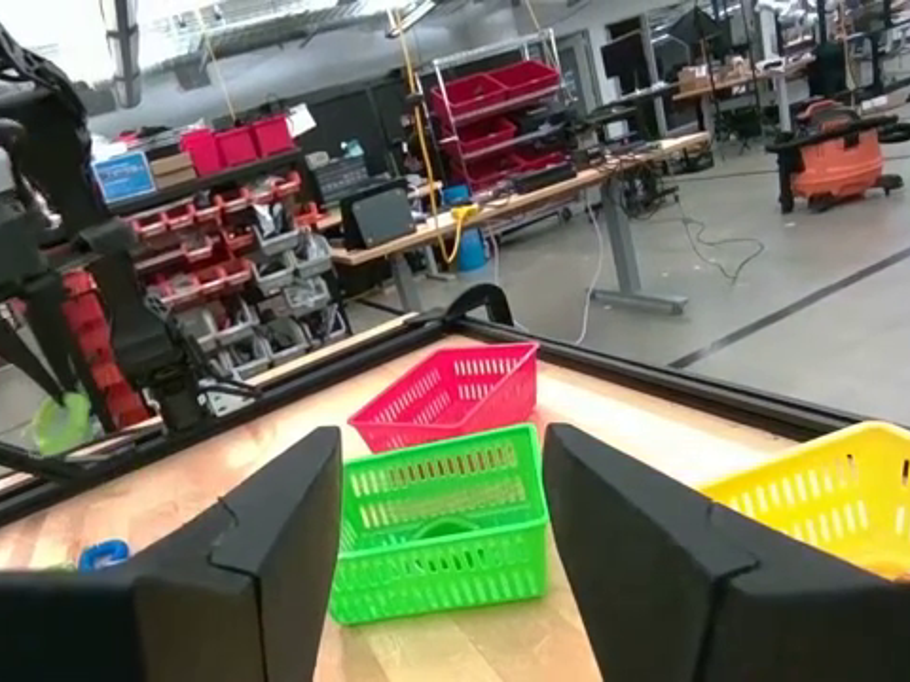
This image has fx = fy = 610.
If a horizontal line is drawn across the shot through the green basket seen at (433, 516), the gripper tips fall above it.
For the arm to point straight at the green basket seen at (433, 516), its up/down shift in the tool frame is 8.3in down.
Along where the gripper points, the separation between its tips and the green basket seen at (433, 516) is 10.6in.
